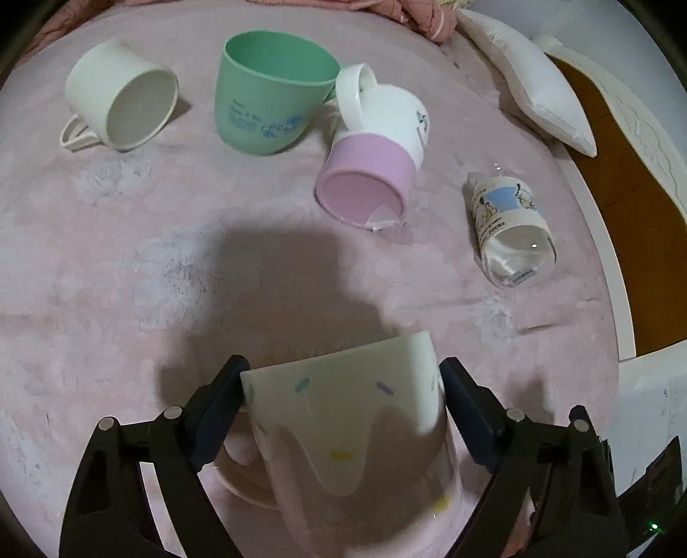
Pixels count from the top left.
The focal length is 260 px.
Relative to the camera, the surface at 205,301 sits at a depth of 13.4 centimetres.
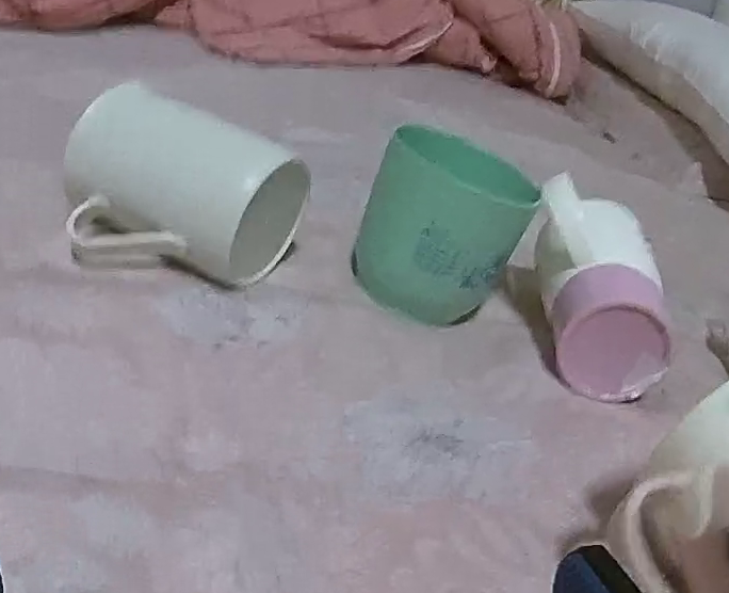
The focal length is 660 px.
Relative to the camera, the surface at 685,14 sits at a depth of 100.9 centimetres.
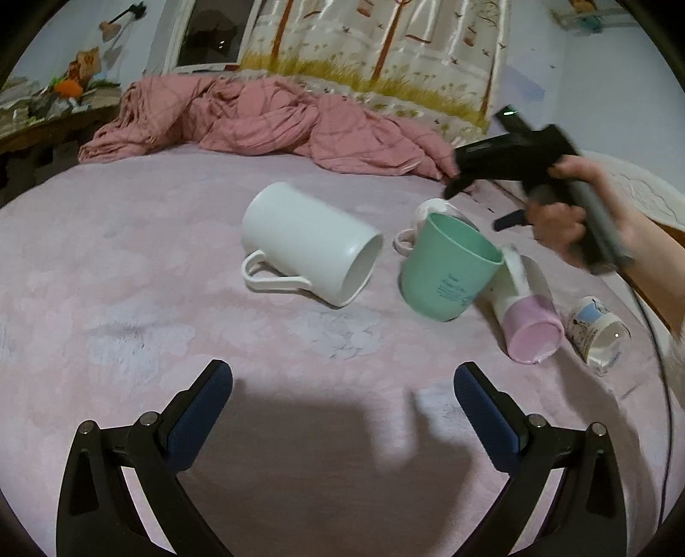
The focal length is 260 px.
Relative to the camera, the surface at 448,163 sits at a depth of 92.6 centimetres.
